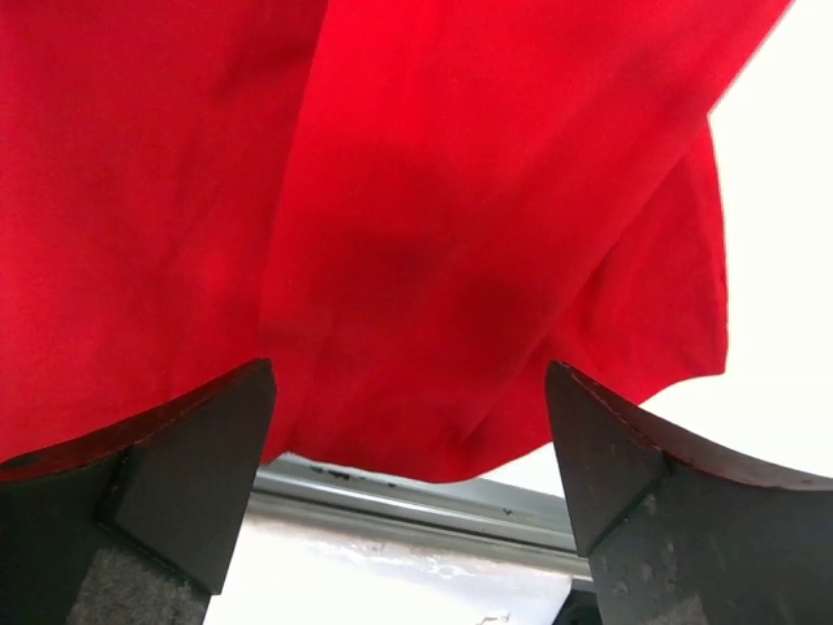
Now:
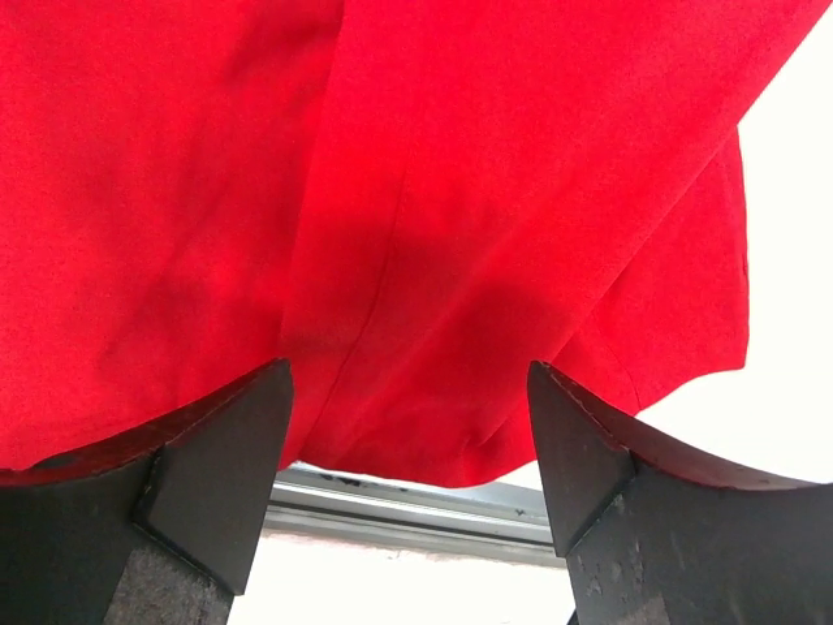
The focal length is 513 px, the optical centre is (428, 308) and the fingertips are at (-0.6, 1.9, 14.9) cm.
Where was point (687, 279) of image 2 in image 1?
[665, 282]
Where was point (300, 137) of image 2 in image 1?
[282, 146]
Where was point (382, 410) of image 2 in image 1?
[364, 404]
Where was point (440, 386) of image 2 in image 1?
[419, 384]
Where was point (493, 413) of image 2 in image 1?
[475, 409]
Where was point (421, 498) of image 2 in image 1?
[408, 493]
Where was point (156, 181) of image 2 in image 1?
[152, 187]
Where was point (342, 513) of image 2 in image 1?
[334, 506]
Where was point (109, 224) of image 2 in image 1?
[107, 228]
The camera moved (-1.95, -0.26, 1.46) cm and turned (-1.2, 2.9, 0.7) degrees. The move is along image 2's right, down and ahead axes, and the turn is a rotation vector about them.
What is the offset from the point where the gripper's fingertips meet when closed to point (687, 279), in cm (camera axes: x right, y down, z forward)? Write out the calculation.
Same point in image 1: (665, 282)
Lens distortion: small
Without the rotation = (665, 282) rotated by (1.2, -2.9, -0.7) degrees = (634, 269)
Disparity in x = 634 - 687 = -53 px
Pixels from centre = 634 - 428 = 206 px
Depth = (focal length * move right - pixels from centre * move ahead) / disparity = (513 * (-1.95) - 206 * 1.46) / (-53) = (-1000.35 - 300.76) / (-53) = -1301.11 / (-53) = 24.5 cm
Right of the camera = (x - centre x) * depth / focal length = (687 - 428) * 24.5 / 513 = 12.4 cm
Down from the camera = (y - centre y) * depth / focal length = (279 - 308) * 24.5 / 513 = -1.4 cm
From the fingertips = (right, down, depth) - fingertips = (12.4, -1.4, 24.5) - (-0.6, 1.9, 14.9) = (13.0, -3.3, 9.6) cm
Between the fingers? no
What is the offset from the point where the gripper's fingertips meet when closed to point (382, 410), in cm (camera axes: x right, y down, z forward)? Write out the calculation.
Same point in image 1: (364, 404)
Lens distortion: small
Without the rotation = (364, 404) rotated by (1.2, -2.9, -0.7) degrees = (339, 395)
Disparity in x = 339 - 382 = -43 px
Pixels from centre = 339 - 428 = -89 px
Depth = (focal length * move right - pixels from centre * move ahead) / disparity = (513 * (-1.95) - (-89) * 1.46) / (-43) = (-1000.35 - (-129.94)) / (-43) = -870.41 / (-43) = 20.2 cm
Right of the camera = (x - centre x) * depth / focal length = (382 - 428) * 20.2 / 513 = -1.8 cm
Down from the camera = (y - centre y) * depth / focal length = (410 - 308) * 20.2 / 513 = 4.0 cm
From the fingertips = (right, down, depth) - fingertips = (-1.8, 4.0, 20.2) - (-0.6, 1.9, 14.9) = (-1.2, 2.1, 5.3) cm
Between the fingers? no
